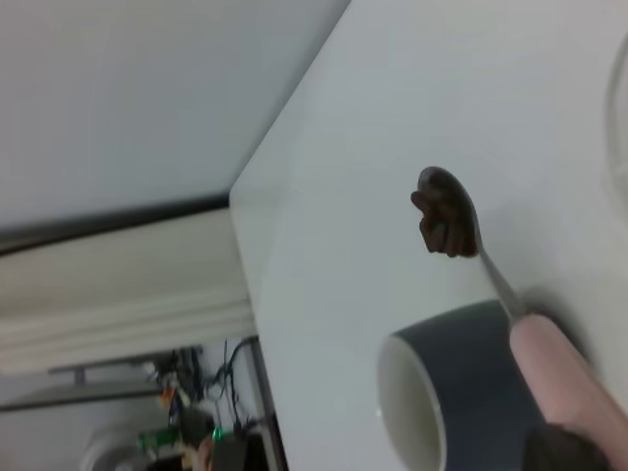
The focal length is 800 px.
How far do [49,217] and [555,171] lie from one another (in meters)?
0.723

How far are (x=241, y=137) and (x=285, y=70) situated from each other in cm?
15.5

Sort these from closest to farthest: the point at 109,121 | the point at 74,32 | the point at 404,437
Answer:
the point at 404,437, the point at 74,32, the point at 109,121

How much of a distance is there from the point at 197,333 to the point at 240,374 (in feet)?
1.551

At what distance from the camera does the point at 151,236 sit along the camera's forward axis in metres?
1.017

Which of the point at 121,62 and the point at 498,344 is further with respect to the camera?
the point at 121,62

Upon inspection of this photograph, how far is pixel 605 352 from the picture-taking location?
39.0 centimetres

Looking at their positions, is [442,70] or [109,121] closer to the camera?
[442,70]

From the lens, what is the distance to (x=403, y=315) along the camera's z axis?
59.4 centimetres

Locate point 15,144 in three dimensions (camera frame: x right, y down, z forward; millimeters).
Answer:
(-274, -83, 733)

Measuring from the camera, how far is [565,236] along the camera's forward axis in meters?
0.402

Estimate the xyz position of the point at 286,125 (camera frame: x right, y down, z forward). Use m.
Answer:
(-0.027, -0.106, 0.773)

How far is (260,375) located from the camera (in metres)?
1.405

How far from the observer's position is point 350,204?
2.144ft

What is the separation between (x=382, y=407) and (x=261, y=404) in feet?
3.300

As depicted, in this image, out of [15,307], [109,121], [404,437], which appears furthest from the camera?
[15,307]

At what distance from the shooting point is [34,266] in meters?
0.975

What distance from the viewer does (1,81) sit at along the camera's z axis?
0.605 m

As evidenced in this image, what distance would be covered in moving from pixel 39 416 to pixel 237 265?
1.844 meters

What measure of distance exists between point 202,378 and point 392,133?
1.395 meters

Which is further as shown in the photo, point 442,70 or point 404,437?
point 442,70

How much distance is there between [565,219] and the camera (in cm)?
40.0

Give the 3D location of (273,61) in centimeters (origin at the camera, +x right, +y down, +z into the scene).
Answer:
(-3.4, -14.6, 67.3)
